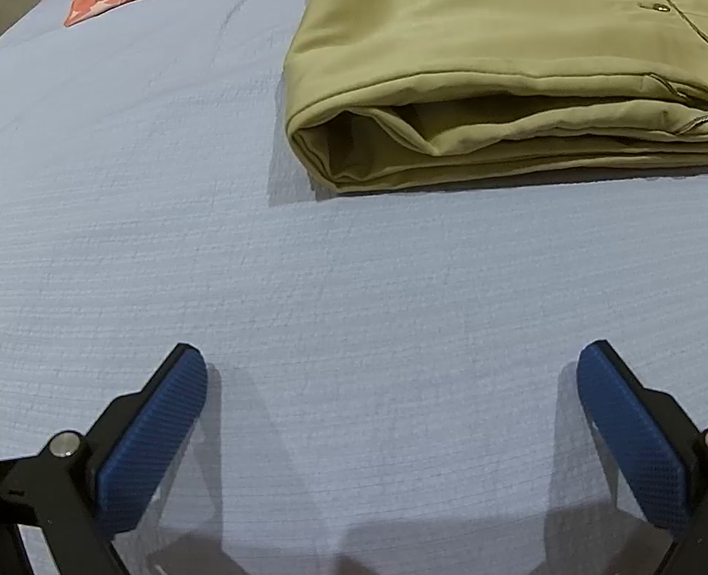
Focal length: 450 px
The camera is separated from the pale blue bed sheet at (178, 224) by 5.9 inches.
In the comparison between the point at (262, 526) and the point at (133, 171), the closer to the camera is the point at (262, 526).
The distance separating the pale blue bed sheet at (178, 224) and the point at (386, 570) is roughly 5.0 inches.
Seen from the camera, the point at (592, 286) lies at a depth of 5.1 inches.
